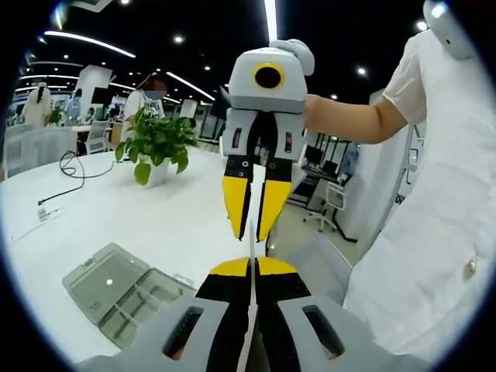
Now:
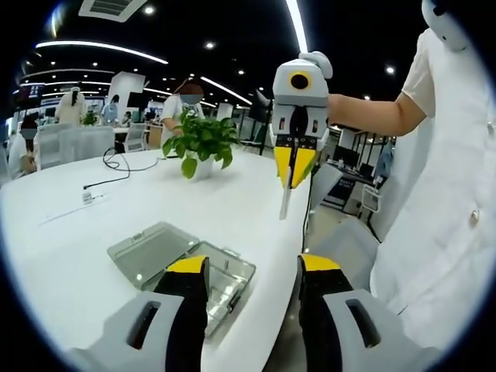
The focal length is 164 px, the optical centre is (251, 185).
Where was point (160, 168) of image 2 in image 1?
[114, 173]
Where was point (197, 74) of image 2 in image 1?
[163, 68]
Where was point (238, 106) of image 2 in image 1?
[202, 103]
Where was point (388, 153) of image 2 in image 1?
[353, 151]
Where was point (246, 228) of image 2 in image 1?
[202, 243]
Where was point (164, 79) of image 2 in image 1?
[130, 73]
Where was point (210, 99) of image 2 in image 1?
[174, 95]
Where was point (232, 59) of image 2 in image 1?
[200, 54]
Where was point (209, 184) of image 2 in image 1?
[164, 190]
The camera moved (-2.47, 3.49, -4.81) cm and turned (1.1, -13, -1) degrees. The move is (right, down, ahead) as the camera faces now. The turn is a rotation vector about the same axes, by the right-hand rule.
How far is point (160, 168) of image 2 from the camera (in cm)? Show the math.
Match in image 1: (114, 173)
Lens distortion: too large to triangulate
Depth ≈ 75.7 cm
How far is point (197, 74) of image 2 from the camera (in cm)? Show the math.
Match in image 1: (163, 68)
Lens distortion: too large to triangulate
Depth ≈ 420.8 cm
